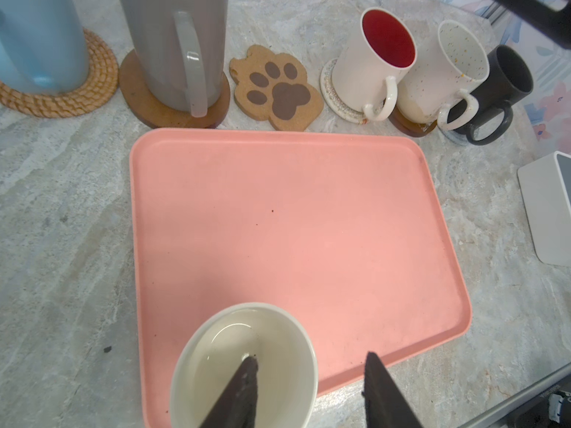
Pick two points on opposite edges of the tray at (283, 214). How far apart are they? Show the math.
True size ≈ 38.8 cm
Edge pixels: (136, 287), (460, 270)
Size in pixels = √((460 - 136)² + (287 - 270)²) = 324 px
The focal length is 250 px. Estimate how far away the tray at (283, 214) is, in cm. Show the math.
Distance from the camera = focal length × true size / size in pixels = 250 × 38.8 / 324 = 29.9 cm
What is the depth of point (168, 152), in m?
0.257
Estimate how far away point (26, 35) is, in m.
0.175
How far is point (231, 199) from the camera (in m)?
0.268
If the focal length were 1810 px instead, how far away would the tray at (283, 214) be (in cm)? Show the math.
Distance from the camera = focal length × true size / size in pixels = 1810 × 38.8 / 324 = 216.8 cm
